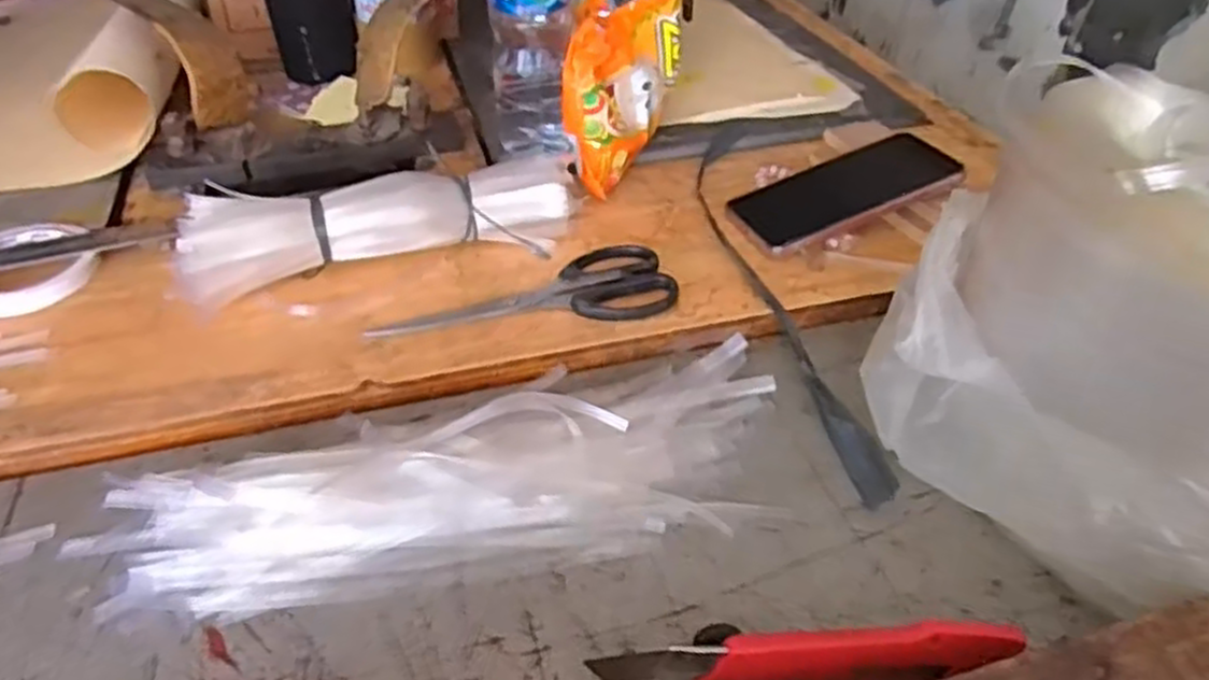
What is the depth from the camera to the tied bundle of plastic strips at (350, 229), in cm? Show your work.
Opposite edges: (175, 252), (574, 207)
Real size across the view ≈ 27.5 cm
Size in pixels = √((574 - 175)² + (252 - 207)²) = 402 px
Focal length ≈ 850 px
Distance = focal length × real size / size in pixels = 850 × 27.5 / 402 = 58.1 cm
